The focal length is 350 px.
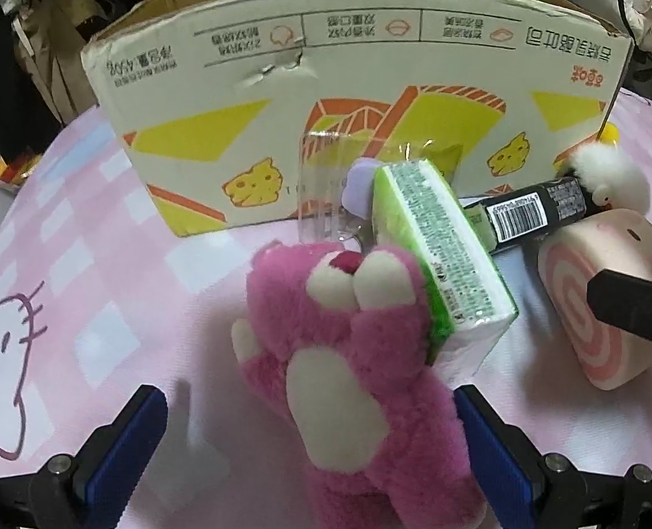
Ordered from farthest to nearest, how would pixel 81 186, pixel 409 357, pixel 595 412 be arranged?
pixel 81 186
pixel 595 412
pixel 409 357

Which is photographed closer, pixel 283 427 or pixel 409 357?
pixel 409 357

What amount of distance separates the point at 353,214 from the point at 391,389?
0.087 metres

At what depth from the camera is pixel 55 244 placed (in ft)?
0.642

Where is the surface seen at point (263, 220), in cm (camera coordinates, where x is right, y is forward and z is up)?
(-3.1, 17.5, 2.2)

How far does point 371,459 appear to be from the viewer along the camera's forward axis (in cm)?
9.0

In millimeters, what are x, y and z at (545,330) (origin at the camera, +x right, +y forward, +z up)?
(103, 140, -29)

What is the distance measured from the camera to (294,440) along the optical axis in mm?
122

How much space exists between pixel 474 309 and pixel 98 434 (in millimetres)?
109

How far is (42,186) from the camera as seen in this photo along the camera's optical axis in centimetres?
26.3

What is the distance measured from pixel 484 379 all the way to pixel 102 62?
192mm

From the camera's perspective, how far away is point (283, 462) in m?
0.118

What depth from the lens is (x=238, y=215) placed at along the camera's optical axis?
16.9 centimetres

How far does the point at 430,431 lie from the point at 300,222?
0.118m

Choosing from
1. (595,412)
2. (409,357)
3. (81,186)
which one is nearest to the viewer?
(409,357)

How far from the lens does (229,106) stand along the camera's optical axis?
12.0 cm

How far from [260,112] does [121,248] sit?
119 mm

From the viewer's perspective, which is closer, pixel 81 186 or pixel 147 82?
pixel 147 82

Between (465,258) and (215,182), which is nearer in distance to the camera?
(465,258)

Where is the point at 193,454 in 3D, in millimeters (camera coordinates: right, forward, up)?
(-53, 120, -76)

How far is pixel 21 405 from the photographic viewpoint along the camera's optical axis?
0.432 feet

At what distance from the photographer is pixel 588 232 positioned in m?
0.119

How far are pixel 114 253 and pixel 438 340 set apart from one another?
177 millimetres
